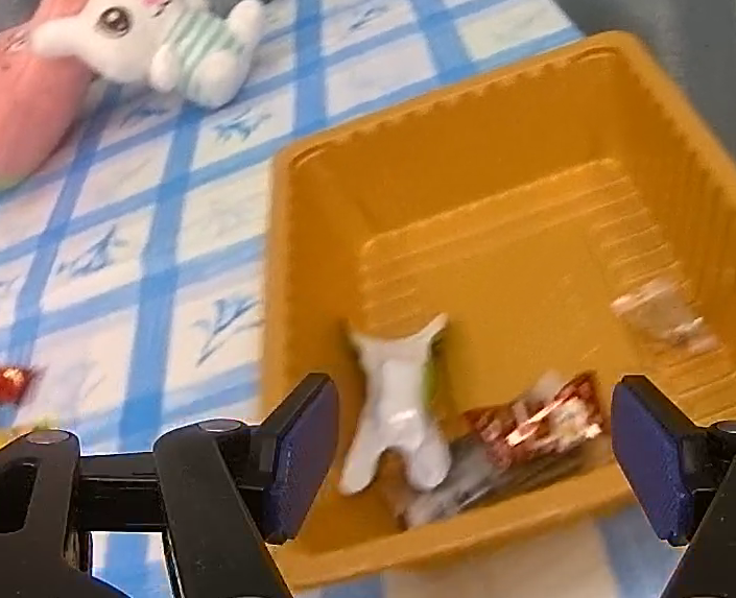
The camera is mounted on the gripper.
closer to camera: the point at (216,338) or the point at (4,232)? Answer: The point at (216,338)
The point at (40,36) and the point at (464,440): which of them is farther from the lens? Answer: The point at (40,36)
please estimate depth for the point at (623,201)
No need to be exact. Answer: About 0.40m
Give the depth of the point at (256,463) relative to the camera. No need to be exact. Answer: About 0.10m
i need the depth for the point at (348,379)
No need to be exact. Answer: About 0.36m
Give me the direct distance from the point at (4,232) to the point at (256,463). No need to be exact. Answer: About 0.65m
